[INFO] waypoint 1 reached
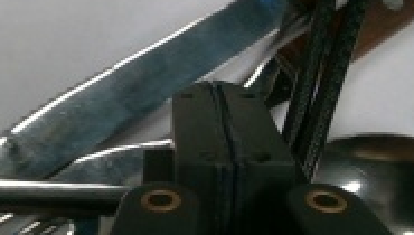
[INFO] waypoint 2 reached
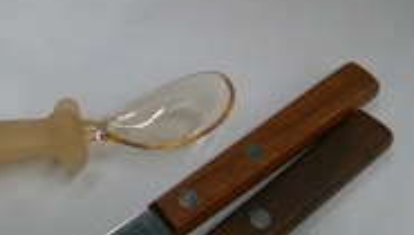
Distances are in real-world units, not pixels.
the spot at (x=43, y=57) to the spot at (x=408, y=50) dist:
16 cm
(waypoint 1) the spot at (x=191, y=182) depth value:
8 cm
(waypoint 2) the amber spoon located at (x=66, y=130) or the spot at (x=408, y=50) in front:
The amber spoon located at (x=66, y=130)
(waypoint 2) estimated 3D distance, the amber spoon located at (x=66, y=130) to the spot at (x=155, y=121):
3 cm
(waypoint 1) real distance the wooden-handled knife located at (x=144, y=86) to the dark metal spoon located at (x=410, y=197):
7 cm
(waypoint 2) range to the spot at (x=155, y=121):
17 cm
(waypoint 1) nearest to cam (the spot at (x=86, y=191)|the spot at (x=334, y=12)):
The spot at (x=86, y=191)
